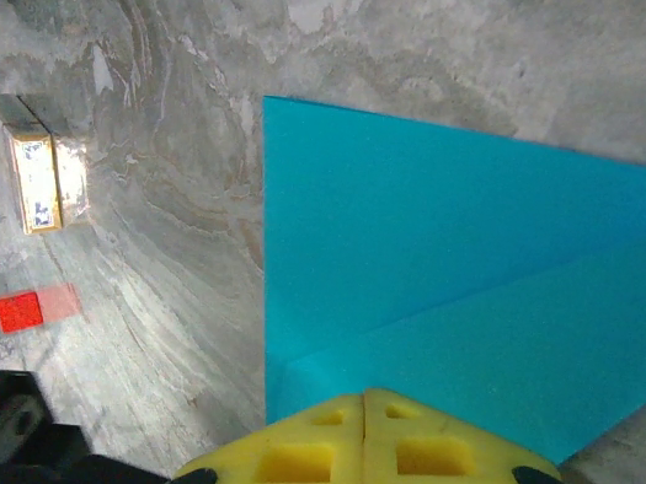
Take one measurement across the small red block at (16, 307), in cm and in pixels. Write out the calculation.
Actual span: about 3.0 cm
Opposite edges: (13, 295), (22, 328)
Apparent span = sqrt((22 - 13)^2 + (328 - 295)^2) = 34 px
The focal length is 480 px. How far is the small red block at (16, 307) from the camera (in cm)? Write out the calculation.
Distance = focal length * actual span / apparent span = 480 * 3.0 / 34 = 42.4 cm
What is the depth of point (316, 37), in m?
0.09
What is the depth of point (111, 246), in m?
0.21
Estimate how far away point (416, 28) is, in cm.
7.1
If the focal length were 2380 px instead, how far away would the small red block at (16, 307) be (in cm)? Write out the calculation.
Distance = focal length * actual span / apparent span = 2380 * 3.0 / 34 = 210.0 cm
